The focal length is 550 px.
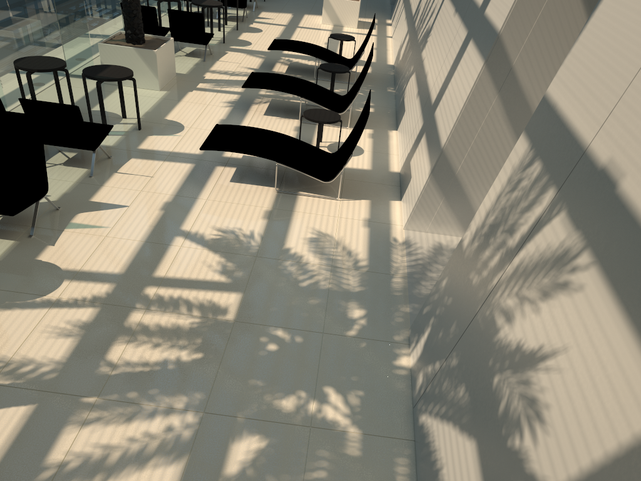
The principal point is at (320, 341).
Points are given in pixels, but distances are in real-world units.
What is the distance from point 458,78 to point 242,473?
5.09m

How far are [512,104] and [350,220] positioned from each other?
2160mm

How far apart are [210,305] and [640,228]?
3.72 metres

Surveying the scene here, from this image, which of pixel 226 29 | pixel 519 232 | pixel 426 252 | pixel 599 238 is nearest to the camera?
pixel 599 238

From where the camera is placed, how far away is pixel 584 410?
7.66 feet

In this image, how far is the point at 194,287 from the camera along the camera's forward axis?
5.36 meters

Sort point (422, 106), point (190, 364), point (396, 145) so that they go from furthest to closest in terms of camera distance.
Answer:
1. point (396, 145)
2. point (422, 106)
3. point (190, 364)

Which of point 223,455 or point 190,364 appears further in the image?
point 190,364

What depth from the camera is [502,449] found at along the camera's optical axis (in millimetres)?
2882

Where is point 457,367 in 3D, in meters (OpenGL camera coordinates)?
(0.95, -0.18, -3.78)

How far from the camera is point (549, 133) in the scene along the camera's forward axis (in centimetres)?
349

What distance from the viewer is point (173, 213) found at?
6414mm

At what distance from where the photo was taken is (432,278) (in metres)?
5.91

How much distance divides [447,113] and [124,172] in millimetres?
4108

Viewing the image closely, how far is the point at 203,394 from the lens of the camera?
431 centimetres

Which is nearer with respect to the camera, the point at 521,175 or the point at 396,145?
the point at 521,175

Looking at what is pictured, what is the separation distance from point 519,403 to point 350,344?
7.37 feet

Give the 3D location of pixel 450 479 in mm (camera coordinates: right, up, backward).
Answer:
(803, -849, -3375)

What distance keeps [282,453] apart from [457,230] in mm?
3942

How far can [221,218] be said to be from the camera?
21.1 ft

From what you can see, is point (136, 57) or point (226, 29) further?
point (226, 29)

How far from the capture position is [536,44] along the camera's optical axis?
5.28 m

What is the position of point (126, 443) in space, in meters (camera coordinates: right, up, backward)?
(-1.38, -0.72, -3.88)
